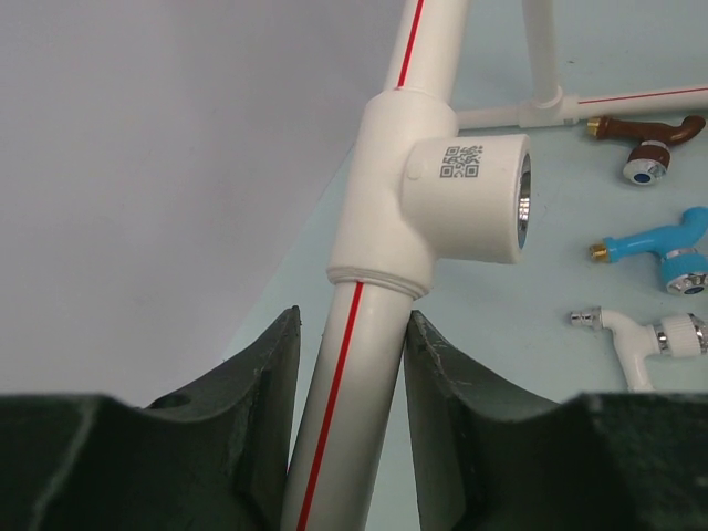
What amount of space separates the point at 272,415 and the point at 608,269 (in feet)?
1.513

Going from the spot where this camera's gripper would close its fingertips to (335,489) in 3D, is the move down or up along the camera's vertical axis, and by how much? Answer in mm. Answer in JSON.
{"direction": "down", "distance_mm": 43}

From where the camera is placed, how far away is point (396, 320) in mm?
132

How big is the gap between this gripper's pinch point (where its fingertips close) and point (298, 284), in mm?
482

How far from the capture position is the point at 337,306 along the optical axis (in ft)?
0.441

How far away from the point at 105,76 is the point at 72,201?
0.390ft

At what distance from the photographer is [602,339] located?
1.434 ft

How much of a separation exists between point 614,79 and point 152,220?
0.562 metres

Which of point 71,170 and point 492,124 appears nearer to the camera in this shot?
point 71,170

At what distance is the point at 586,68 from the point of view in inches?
20.93

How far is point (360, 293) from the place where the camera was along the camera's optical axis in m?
0.131

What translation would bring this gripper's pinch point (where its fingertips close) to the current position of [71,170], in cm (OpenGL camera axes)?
(-26.1, 10.8, -24.3)

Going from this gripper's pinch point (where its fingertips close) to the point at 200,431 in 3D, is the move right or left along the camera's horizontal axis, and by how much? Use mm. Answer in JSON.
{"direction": "left", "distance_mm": 17}

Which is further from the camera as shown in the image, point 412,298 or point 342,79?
point 342,79

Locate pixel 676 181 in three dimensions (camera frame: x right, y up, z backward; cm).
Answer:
(33.7, 9.2, -45.2)

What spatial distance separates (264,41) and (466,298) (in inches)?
14.75

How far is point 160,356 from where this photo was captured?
55.9 centimetres

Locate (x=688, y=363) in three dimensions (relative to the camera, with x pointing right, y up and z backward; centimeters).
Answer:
(30.9, -8.8, -39.9)

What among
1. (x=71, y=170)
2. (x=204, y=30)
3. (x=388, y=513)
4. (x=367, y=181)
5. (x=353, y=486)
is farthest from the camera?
(x=388, y=513)

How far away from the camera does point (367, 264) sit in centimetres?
13.1

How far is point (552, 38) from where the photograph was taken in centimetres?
42.1

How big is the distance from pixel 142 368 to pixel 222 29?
41.0 cm

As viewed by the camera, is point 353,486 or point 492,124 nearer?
point 353,486

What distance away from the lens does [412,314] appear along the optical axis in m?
0.139

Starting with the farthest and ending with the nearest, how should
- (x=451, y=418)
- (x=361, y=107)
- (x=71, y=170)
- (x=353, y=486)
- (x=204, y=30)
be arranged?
(x=361, y=107) > (x=204, y=30) > (x=71, y=170) > (x=353, y=486) > (x=451, y=418)

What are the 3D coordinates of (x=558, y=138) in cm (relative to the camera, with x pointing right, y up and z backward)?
(24.4, 15.9, -52.4)

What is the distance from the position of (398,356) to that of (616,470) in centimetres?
10.1
